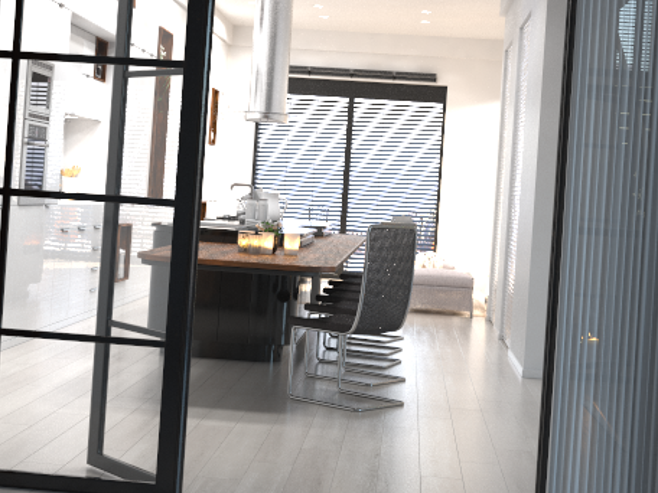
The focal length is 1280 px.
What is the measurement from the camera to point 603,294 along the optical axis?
172 inches

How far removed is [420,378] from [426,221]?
907 centimetres

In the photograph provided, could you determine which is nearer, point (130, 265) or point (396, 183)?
point (130, 265)

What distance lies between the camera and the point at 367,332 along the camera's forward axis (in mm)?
7122

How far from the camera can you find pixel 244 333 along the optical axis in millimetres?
8509

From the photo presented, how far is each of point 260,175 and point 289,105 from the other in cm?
105

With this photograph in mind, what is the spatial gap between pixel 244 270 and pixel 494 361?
353cm

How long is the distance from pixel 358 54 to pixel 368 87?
47cm

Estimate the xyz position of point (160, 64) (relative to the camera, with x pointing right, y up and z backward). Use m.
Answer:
(-0.62, 0.68, -4.69)

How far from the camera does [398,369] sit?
877 cm

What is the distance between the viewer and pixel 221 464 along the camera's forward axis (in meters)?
5.43

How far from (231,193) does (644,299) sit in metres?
13.2

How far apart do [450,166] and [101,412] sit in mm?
12719

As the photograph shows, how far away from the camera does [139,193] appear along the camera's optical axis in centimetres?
472

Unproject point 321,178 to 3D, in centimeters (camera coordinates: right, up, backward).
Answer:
(-11, 94, -1744)

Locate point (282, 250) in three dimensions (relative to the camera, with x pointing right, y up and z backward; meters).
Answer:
(-0.30, -0.02, -8.04)

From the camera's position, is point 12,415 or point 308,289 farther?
point 308,289

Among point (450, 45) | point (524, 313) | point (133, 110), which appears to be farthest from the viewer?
point (450, 45)

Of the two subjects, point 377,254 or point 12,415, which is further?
point 377,254

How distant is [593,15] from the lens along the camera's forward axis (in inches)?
171

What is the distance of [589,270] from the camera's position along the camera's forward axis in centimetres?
436

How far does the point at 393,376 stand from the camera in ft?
27.3

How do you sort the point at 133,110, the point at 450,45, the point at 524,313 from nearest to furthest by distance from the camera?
1. the point at 133,110
2. the point at 524,313
3. the point at 450,45
